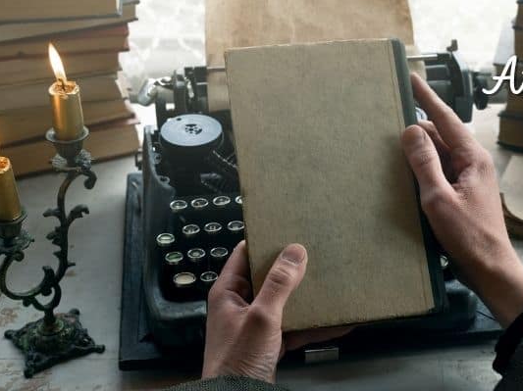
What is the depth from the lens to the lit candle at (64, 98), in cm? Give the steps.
Opposite edges: (52, 43), (64, 141)
Actual size across the view ≈ 9.5 cm
Size in pixels = √((64 - 52)² + (141 - 43)²) = 99 px
Focal length ≈ 870 px
Depth = focal length × actual size / size in pixels = 870 × 9.5 / 99 = 83.5 cm
